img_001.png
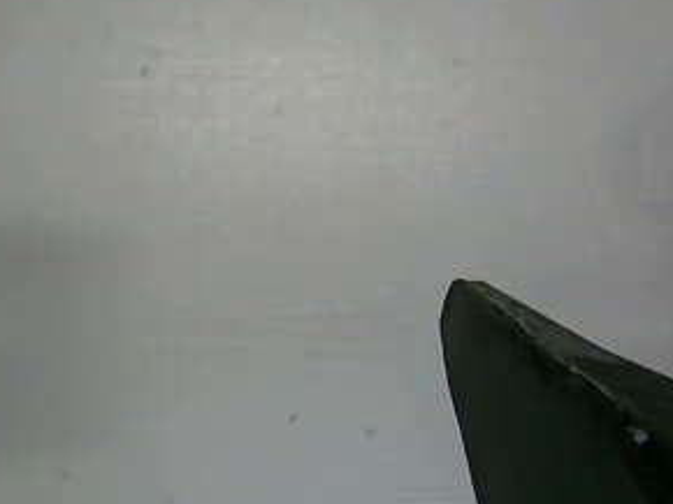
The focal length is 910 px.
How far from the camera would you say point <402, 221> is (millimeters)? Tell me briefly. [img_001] From the lens, point <402, 221> is about 343 millimetres away.
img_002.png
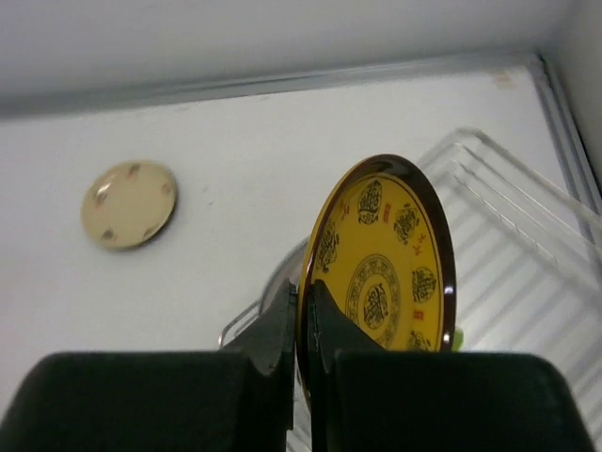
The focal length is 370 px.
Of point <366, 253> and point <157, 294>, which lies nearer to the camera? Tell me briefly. Point <366, 253> and point <157, 294> differ in depth, and the closer of them is point <366, 253>.
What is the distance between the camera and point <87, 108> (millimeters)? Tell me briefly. Point <87, 108> lies at roughly 677 millimetres from the camera.
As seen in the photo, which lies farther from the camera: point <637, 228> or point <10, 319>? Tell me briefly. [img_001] Of point <637, 228> and point <10, 319>, the one sitting further away is point <637, 228>.
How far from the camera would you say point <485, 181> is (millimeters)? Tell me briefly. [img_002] Point <485, 181> is at a depth of 542 millimetres.
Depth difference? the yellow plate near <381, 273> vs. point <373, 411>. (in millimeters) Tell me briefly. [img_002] The yellow plate near <381, 273> is more remote from the camera than point <373, 411> by 161 millimetres.
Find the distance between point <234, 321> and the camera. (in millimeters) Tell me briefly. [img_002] The range from the camera to point <234, 321> is 501 millimetres.
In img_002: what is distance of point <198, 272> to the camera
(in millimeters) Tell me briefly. Point <198, 272> lies at roughly 533 millimetres from the camera.
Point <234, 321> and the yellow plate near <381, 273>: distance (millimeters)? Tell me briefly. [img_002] The vector from point <234, 321> to the yellow plate near <381, 273> has a length of 353 millimetres.
